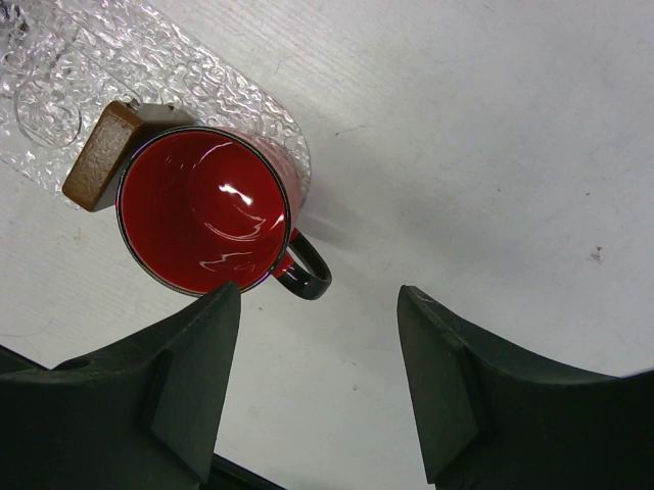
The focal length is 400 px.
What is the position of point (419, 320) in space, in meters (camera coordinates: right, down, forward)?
(0.028, 0.022, 0.118)

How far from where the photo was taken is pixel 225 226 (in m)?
0.282

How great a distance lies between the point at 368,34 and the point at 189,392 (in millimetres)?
240

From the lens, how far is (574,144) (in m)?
0.268

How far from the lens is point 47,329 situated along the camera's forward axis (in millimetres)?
325

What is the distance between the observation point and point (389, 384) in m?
0.327

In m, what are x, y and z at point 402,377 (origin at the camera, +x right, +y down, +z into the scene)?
(0.062, 0.108, 0.324)

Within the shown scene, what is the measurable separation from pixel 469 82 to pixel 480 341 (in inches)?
8.65

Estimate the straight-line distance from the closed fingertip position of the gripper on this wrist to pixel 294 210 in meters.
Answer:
0.075

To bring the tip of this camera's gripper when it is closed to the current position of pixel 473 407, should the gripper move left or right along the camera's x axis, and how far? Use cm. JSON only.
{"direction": "right", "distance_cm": 3.1}

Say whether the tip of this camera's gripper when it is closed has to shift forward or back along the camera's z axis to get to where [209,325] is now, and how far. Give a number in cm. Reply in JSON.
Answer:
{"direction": "back", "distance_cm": 3.7}

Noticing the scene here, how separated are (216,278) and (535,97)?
0.233 meters

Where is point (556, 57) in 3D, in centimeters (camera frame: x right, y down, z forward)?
(14.8, -11.9, 25.4)

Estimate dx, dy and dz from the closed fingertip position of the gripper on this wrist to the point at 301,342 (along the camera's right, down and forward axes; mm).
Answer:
(-15, 60, 170)

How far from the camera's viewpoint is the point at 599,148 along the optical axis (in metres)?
0.268

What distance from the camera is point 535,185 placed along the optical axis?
0.277 metres

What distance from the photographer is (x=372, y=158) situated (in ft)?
0.907

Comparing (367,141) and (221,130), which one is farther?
(367,141)

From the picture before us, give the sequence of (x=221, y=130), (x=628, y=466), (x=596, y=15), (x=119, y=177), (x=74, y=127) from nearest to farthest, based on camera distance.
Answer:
(x=628, y=466), (x=221, y=130), (x=119, y=177), (x=596, y=15), (x=74, y=127)

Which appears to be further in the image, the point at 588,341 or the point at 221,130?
the point at 588,341

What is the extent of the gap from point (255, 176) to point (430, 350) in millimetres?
195

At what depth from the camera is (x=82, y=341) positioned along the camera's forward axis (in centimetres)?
32.7

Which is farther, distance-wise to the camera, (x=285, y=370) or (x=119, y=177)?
(x=285, y=370)

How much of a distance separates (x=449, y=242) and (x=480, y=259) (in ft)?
0.090

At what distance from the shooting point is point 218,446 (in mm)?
352

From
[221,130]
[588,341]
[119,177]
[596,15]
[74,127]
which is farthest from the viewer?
[588,341]

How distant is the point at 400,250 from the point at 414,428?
15.9 centimetres
